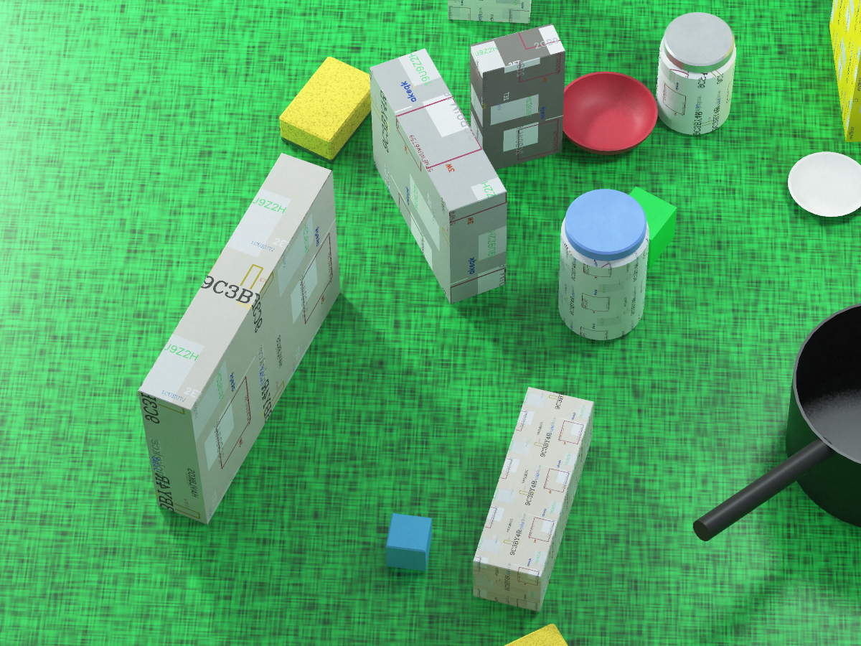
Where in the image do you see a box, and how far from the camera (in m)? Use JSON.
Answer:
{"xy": [242, 339], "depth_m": 2.828}

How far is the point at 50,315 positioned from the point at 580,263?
56.0cm

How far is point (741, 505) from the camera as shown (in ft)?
9.096

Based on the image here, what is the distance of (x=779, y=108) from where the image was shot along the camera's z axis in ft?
10.551

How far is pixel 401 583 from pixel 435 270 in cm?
36.8

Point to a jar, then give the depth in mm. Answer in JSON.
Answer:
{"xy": [603, 264], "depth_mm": 2934}

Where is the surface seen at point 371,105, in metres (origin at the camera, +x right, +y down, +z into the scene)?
(-0.062, -0.227, 3.098)

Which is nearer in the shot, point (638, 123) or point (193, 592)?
point (193, 592)

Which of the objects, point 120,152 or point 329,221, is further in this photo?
point 120,152

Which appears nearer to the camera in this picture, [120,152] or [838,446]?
[838,446]

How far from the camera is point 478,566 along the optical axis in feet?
9.272

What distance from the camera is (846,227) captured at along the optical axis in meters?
3.123

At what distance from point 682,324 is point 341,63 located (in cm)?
47.9

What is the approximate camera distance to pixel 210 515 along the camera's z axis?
292.4 cm

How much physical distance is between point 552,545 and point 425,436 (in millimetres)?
208

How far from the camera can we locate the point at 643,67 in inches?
128.00

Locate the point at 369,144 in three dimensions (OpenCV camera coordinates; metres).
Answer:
(-0.065, -0.192, 3.195)

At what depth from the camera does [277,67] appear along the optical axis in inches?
128.25

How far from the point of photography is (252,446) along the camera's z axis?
9.766 feet
